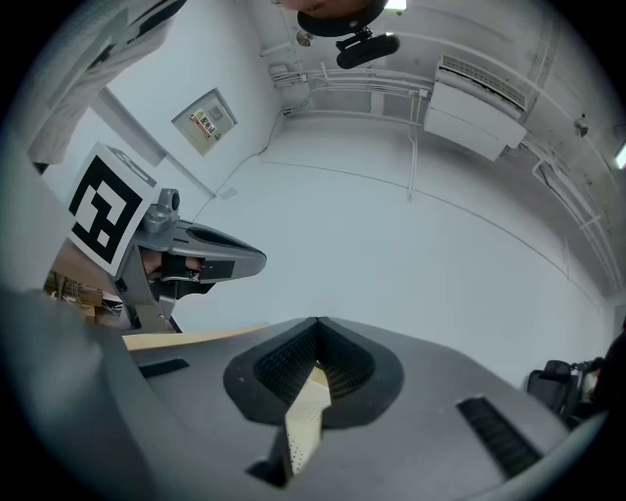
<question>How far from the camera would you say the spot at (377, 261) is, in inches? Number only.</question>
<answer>35</answer>
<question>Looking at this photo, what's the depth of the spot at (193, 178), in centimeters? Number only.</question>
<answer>107</answer>
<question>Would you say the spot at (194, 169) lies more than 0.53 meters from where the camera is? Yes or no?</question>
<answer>yes</answer>
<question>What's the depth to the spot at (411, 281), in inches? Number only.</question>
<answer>32</answer>
